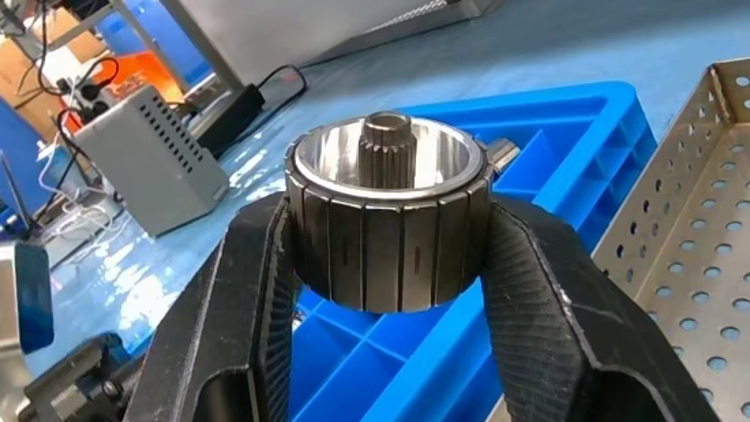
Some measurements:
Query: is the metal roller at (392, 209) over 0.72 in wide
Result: Yep.
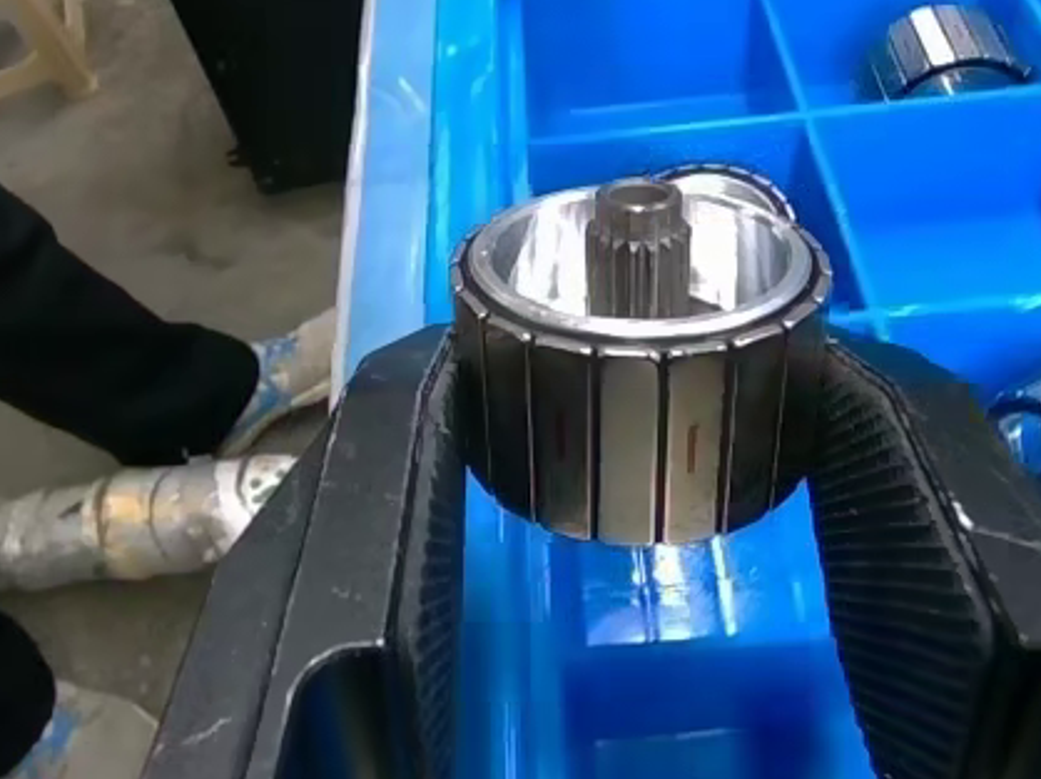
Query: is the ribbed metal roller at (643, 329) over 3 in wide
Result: Nope.
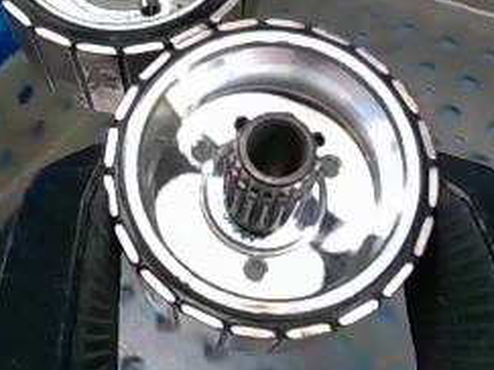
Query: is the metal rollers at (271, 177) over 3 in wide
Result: Nope.
